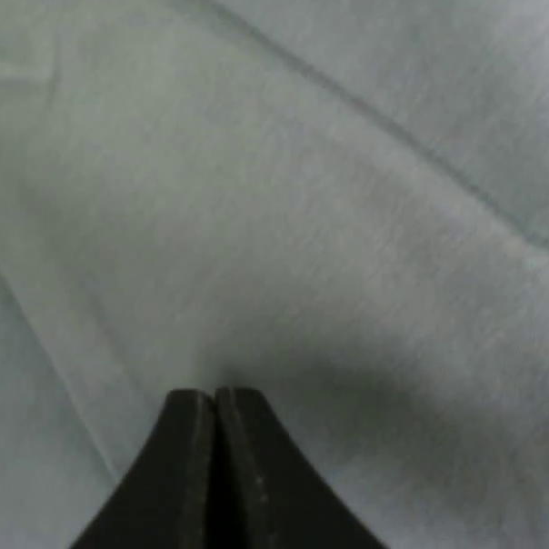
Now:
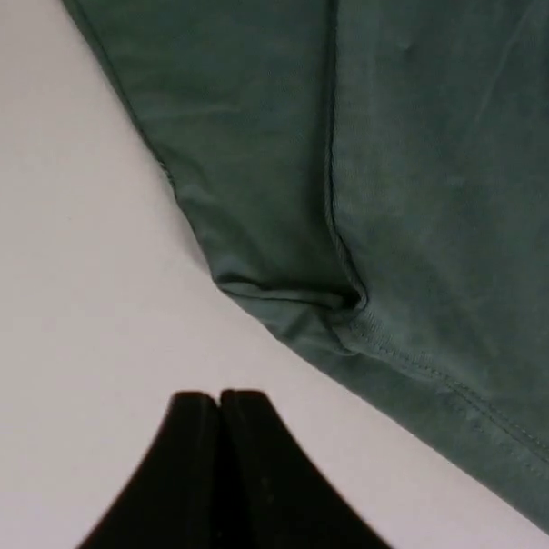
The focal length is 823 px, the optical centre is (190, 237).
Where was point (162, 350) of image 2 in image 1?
out of view
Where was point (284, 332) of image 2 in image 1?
out of view
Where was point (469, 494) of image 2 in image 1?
out of view
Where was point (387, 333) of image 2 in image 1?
out of view
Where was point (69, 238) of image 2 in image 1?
out of view
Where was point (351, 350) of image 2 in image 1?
out of view
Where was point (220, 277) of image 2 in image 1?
out of view
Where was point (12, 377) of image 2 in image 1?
out of view
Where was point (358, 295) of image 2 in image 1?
out of view
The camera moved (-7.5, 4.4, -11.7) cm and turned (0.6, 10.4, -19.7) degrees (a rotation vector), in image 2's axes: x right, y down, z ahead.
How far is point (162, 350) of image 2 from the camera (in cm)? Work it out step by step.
In image 1: out of view, so can't triangulate
Depth ≈ 25.2 cm
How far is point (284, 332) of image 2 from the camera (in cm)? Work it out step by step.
In image 1: out of view, so can't triangulate
Depth ≈ 24.5 cm
